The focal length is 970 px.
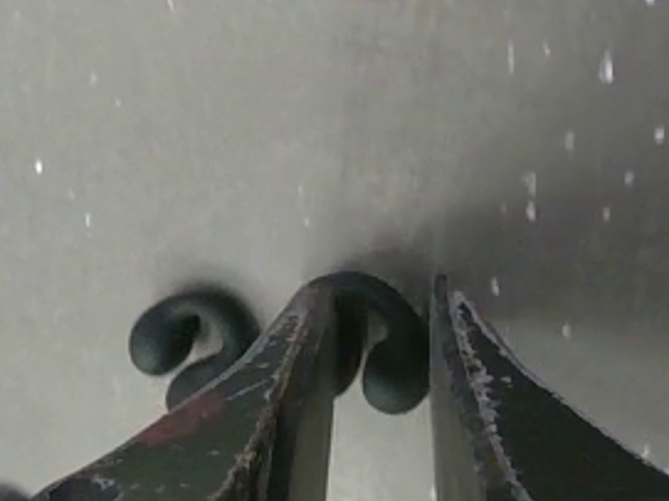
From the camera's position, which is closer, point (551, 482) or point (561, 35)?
point (551, 482)

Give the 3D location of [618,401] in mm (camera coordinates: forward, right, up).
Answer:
(143, 42, -22)

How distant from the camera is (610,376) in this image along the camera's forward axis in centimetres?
14.2

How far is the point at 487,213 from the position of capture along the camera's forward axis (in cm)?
14.5

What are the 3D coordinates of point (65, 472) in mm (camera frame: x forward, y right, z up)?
(231, -61, -50)

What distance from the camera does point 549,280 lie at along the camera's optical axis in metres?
0.143

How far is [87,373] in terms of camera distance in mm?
214

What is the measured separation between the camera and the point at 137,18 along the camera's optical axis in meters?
0.172

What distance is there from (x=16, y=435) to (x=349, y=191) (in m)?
0.122

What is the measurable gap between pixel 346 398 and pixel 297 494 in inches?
2.81

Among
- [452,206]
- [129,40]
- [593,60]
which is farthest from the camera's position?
[129,40]

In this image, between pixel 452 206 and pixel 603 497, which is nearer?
pixel 603 497

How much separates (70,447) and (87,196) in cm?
6.4

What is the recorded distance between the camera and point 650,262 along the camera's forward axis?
0.436ft

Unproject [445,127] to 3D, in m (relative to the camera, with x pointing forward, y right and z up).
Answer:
(0.144, 0.017, 0.019)

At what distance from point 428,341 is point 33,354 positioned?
10.5 centimetres

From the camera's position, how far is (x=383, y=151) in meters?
0.152

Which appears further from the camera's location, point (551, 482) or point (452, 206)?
point (452, 206)

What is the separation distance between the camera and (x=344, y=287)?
0.159 meters

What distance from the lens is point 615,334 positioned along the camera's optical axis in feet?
0.458

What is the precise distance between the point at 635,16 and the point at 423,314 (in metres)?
0.060

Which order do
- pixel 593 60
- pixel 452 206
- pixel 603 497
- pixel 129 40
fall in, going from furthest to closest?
pixel 129 40
pixel 452 206
pixel 593 60
pixel 603 497

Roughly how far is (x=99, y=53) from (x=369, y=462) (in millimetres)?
89
